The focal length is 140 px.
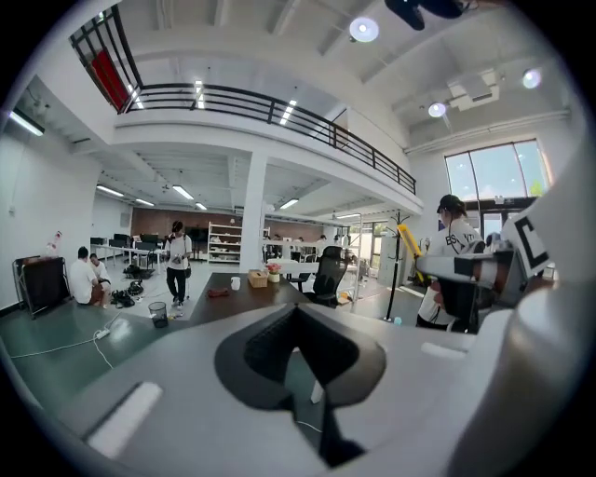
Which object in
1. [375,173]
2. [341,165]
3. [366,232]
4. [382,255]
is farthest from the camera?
[366,232]

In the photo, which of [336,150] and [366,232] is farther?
[366,232]

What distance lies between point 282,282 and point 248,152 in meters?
1.625

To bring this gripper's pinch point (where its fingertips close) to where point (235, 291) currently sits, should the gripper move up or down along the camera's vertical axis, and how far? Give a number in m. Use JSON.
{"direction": "down", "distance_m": 0.344}

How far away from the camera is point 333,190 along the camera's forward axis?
3420mm

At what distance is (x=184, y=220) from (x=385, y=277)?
307.06 inches

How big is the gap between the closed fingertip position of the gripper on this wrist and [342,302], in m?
2.814

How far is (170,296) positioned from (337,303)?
3179 millimetres

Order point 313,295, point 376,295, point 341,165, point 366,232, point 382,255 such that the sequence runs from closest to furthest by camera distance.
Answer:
1. point 313,295
2. point 341,165
3. point 376,295
4. point 382,255
5. point 366,232

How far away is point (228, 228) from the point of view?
16.080 feet

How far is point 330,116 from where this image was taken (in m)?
3.426

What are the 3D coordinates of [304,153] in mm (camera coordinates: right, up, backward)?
(135, 1280, -1867)

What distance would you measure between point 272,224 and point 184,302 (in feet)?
11.212

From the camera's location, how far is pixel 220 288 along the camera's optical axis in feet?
3.311

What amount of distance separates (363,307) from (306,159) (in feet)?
9.021

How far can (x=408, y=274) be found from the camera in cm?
400.3

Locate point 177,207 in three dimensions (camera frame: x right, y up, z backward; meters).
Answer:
(-4.483, 1.245, -4.317)

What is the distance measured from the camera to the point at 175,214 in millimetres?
4347

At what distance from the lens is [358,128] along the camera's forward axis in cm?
291.7

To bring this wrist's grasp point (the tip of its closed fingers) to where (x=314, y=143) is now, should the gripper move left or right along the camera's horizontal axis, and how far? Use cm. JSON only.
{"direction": "right", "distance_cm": 26.6}

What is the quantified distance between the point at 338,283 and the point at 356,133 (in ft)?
11.858

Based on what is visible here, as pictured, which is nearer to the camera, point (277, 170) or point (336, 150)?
point (336, 150)

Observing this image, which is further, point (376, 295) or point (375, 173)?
point (376, 295)

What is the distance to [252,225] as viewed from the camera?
5.378 ft

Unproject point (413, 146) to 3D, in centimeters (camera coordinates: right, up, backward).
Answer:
(463.8, 367.3, -391.9)

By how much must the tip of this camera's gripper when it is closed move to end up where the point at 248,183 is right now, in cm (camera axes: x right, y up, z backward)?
(-58.6, 74.7, -147.5)

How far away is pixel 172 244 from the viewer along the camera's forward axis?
2098 mm
